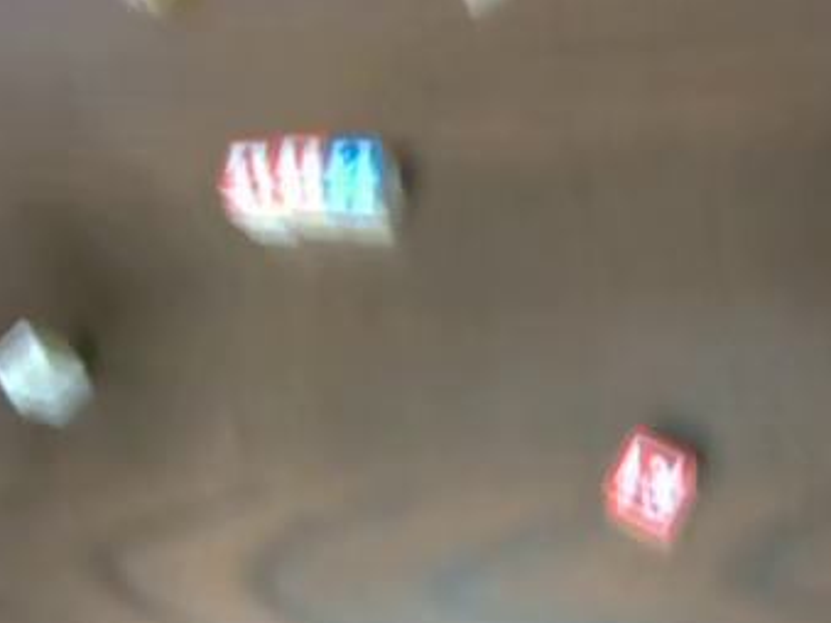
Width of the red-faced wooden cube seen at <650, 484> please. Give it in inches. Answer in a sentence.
I'd estimate 1.4 inches.

